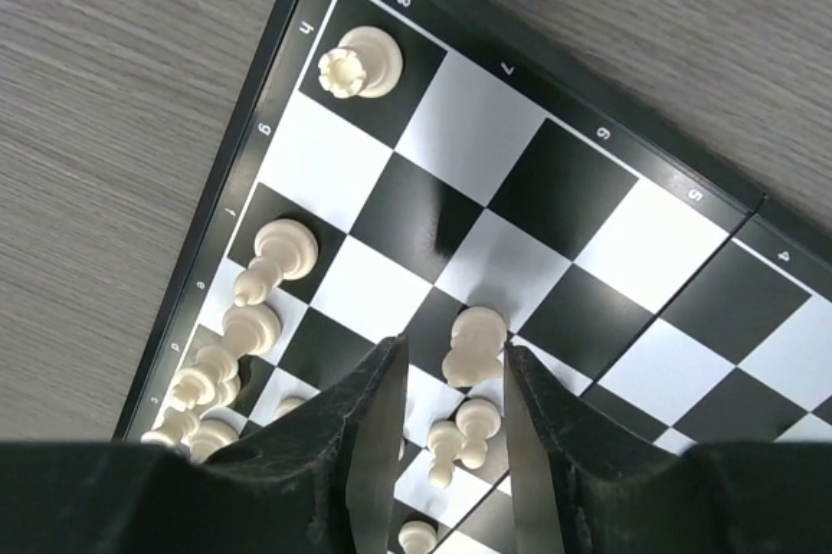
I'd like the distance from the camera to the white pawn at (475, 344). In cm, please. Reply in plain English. About 17 cm.
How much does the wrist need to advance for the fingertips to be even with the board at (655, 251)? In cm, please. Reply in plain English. About 3 cm along the axis.
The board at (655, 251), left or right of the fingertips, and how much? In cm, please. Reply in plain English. Approximately 6 cm to the right.
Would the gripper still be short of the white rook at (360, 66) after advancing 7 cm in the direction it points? No.
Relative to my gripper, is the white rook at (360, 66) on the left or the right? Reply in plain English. The white rook at (360, 66)? left.
